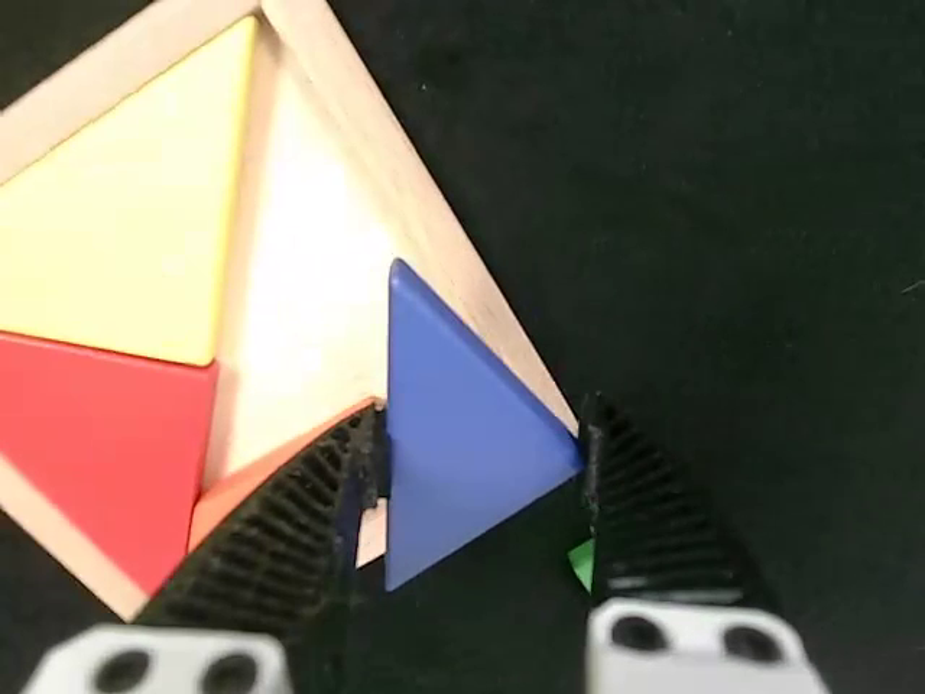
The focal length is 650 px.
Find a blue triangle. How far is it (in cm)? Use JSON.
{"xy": [480, 448], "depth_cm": 13.1}
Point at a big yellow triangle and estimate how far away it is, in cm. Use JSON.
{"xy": [113, 224], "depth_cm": 13.7}
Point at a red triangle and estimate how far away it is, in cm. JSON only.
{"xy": [104, 430], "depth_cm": 15.3}
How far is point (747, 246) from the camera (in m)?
0.16
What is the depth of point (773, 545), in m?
0.19
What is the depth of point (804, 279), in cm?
16.2
